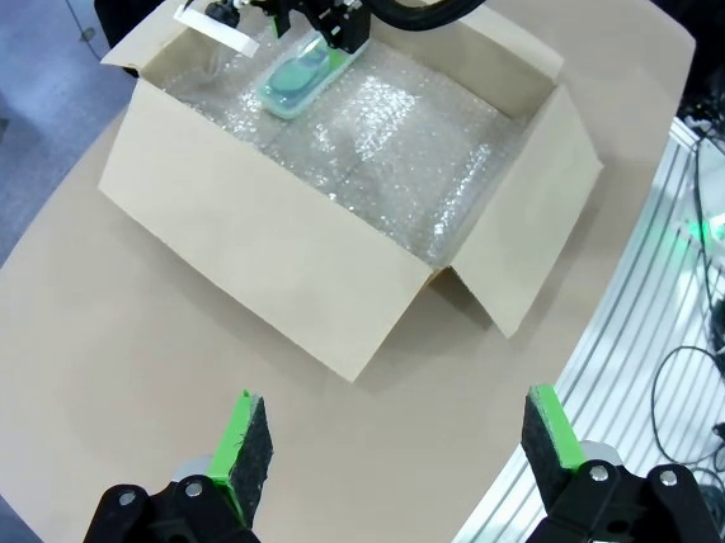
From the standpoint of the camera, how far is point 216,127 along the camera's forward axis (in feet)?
1.266

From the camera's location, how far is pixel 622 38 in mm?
588

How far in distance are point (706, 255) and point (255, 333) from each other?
0.769 metres

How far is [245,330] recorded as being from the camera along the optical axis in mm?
446

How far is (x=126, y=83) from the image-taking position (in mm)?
1457

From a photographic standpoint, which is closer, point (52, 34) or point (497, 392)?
point (497, 392)

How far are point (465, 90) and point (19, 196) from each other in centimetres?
160.5

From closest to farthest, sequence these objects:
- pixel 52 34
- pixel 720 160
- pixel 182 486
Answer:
pixel 182 486
pixel 720 160
pixel 52 34

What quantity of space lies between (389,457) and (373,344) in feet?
0.411

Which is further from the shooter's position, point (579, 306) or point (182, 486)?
point (579, 306)

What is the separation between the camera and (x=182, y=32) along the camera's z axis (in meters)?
0.417

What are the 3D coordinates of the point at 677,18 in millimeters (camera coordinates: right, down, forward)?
(1282, -1045, 1362)

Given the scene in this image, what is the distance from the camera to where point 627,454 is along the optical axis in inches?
22.92

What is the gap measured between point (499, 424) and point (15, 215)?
168.9 centimetres

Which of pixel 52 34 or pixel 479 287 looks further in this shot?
pixel 52 34

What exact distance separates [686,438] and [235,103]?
2.748ft

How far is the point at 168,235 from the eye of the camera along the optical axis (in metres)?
0.423

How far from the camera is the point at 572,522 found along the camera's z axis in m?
0.081

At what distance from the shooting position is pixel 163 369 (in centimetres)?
43.0

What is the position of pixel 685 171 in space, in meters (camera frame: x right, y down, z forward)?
(0.613, -0.192, 0.713)

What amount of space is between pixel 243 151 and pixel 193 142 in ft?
0.178

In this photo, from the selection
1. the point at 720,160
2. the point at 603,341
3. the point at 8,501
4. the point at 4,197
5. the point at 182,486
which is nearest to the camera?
the point at 182,486

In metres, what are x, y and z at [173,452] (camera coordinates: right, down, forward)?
(-0.191, 0.181, 0.412)
